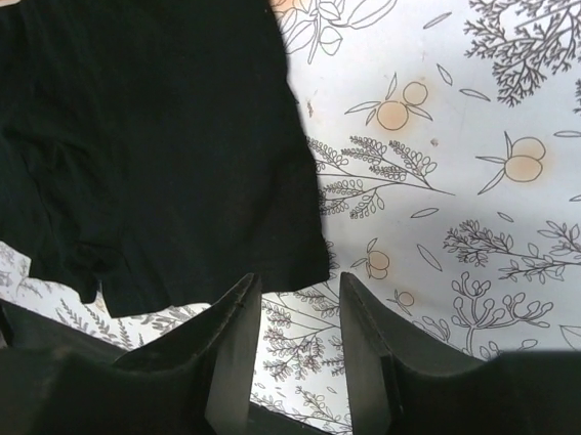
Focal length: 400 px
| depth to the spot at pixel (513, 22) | 11.9cm. |
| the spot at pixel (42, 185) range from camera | 27.4cm. |
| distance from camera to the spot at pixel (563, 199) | 12.7cm. |
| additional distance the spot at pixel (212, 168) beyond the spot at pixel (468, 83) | 6.4cm. |
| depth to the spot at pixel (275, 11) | 15.7cm. |
